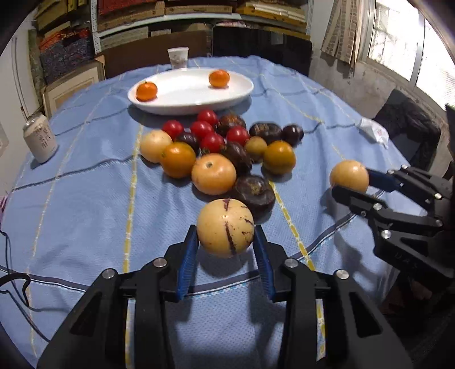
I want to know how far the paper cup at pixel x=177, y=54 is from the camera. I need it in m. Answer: approximately 0.443 metres
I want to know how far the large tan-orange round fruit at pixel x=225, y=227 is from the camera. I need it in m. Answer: approximately 0.102 metres
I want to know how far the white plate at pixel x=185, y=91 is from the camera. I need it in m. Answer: approximately 0.340 metres
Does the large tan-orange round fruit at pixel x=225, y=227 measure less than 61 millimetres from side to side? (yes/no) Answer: yes
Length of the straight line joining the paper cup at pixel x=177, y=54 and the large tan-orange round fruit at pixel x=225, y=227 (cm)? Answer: approximately 59.9 centimetres
